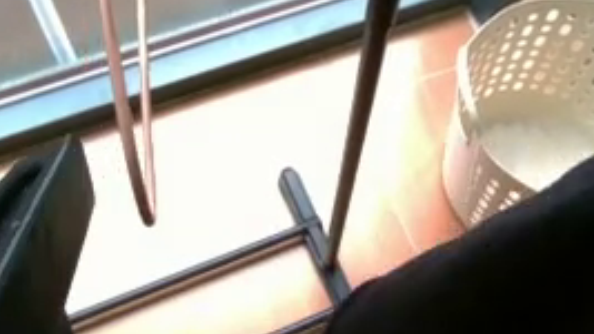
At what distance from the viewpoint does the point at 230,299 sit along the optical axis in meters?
1.302

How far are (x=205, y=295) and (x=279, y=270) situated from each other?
0.457 feet

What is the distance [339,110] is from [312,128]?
0.069m

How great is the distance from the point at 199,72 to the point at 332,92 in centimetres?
27.1

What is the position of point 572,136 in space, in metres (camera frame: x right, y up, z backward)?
(0.525, 0.058, -1.373)

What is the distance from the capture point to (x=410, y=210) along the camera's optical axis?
1.374 metres

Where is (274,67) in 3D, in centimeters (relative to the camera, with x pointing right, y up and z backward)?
(-4.5, 20.6, -152.0)

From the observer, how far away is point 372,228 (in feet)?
4.456

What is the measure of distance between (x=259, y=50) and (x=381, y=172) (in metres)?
0.349

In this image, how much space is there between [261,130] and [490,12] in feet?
1.757

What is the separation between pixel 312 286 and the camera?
1308 mm

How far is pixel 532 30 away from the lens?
1260 mm

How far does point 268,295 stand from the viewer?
51.35 inches

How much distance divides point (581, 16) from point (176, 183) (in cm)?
78.8

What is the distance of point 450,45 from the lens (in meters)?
1.550

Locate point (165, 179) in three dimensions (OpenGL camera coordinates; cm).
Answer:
(-25.3, -2.3, -141.4)

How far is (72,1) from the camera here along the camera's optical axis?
1314mm

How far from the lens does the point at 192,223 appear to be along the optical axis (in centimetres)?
136.7
